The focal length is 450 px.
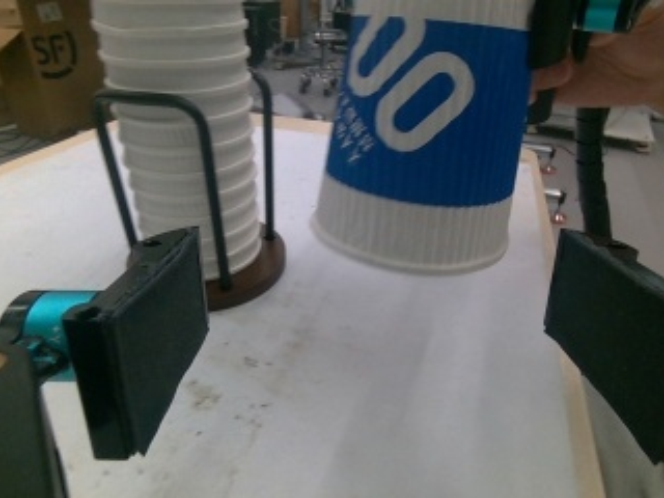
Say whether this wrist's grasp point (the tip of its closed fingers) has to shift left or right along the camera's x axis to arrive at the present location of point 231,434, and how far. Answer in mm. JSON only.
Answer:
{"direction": "left", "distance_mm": 57}

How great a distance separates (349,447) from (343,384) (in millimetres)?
36

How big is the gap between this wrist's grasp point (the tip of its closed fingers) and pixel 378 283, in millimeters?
197

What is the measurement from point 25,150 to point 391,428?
256.5 centimetres

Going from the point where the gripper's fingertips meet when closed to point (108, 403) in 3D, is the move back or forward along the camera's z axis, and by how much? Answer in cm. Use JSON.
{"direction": "back", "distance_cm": 4.6}

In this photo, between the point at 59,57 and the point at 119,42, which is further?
the point at 59,57

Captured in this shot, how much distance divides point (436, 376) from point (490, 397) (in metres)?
0.029

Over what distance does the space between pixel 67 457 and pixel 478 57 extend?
0.224 m

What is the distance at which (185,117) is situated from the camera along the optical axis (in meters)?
0.232

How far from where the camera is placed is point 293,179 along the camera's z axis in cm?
45.2

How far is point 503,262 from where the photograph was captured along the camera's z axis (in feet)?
1.102

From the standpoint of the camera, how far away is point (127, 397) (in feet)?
0.226

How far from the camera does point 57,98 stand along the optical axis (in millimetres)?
2261

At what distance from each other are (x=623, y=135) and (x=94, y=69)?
2.942 metres

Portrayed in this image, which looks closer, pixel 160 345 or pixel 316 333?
pixel 160 345

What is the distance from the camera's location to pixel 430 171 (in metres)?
0.133

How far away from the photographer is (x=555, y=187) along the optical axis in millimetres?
1957

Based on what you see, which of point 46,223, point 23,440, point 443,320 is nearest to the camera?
point 23,440

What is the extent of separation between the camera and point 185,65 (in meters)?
0.220

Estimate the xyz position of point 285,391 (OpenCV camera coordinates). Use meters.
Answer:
(-0.024, 0.072, 0.229)

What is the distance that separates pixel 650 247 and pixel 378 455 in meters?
1.770

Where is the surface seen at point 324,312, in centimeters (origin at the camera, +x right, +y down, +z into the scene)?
(-0.4, 3.9, 28.1)

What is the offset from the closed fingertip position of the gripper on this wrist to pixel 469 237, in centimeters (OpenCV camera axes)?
(3.2, -1.1, 2.7)

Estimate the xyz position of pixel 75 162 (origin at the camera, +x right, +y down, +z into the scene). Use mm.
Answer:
(-270, -91, 475)

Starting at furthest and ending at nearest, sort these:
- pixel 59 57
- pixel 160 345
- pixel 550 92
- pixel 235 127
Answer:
pixel 59 57 → pixel 235 127 → pixel 550 92 → pixel 160 345

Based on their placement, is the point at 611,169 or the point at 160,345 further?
the point at 611,169

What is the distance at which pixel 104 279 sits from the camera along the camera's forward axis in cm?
30.5
